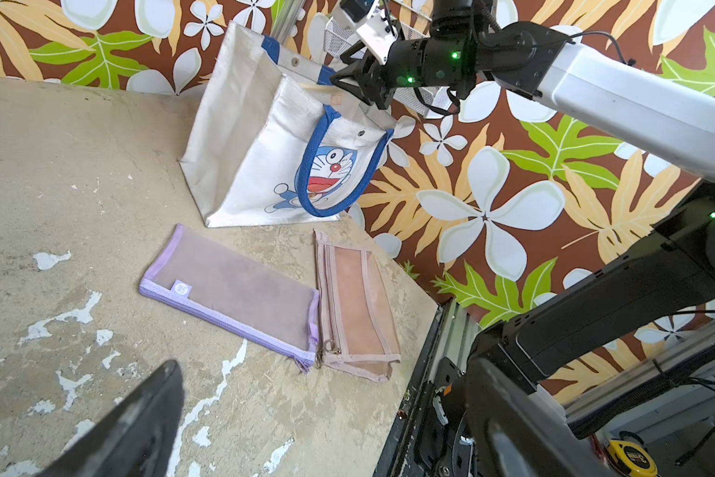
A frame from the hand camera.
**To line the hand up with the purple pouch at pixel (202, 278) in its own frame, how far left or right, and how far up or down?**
left by 15.8 cm, down by 17.5 cm

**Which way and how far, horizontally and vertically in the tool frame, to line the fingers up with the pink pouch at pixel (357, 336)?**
right by 4.5 cm, down by 27.4 cm

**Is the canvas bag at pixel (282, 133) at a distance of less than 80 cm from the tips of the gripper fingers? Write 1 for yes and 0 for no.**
1

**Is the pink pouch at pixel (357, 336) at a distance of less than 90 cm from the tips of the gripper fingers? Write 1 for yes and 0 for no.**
1

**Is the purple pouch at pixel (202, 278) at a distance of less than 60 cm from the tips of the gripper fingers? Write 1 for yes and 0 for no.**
1

